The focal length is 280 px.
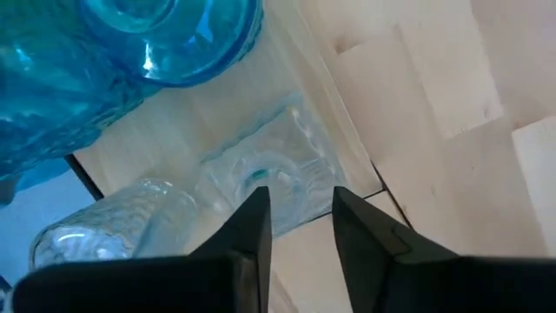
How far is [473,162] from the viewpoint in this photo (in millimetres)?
233

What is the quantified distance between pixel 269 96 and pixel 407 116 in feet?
0.386

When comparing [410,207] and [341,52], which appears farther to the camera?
[410,207]

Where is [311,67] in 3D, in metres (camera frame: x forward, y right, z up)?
(0.181, 0.022, 0.056)

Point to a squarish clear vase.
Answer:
(260, 174)

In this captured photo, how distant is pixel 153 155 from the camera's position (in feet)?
0.692

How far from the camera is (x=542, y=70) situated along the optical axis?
206 mm

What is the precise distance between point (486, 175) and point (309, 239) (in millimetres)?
160

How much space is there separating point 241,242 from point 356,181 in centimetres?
15.1

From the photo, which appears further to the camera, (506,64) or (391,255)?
(506,64)

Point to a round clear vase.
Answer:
(113, 227)

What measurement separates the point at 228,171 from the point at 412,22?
17.5cm

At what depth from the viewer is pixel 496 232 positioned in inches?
9.82

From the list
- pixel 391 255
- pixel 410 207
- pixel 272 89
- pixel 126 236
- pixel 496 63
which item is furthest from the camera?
pixel 410 207

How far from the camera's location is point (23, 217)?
305 millimetres

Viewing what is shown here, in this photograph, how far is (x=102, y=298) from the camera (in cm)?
3.6

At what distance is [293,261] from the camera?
265 mm

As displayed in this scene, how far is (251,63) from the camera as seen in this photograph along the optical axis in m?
0.184

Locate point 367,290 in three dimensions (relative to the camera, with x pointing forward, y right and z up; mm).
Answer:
(73, 24, -35)
